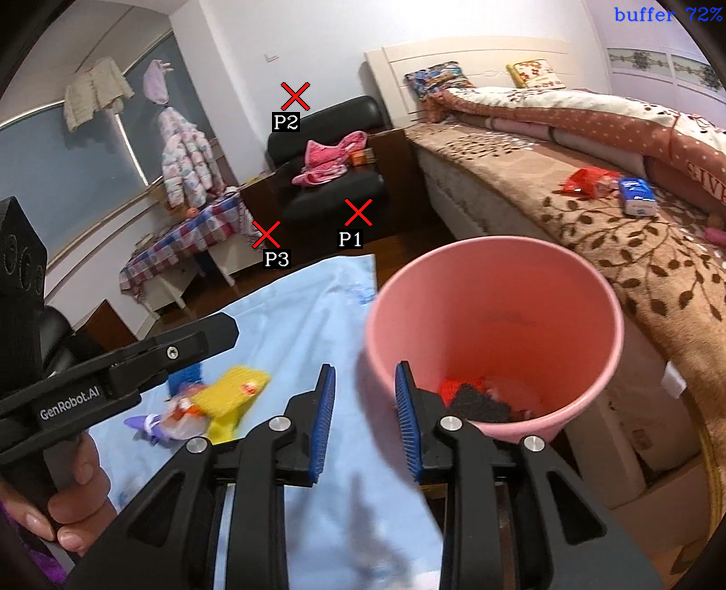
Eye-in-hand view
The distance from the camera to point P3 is 1.45 m.
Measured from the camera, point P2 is 1.55 m away.
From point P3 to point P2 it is 1.08 m.
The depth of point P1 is 1.37 m.
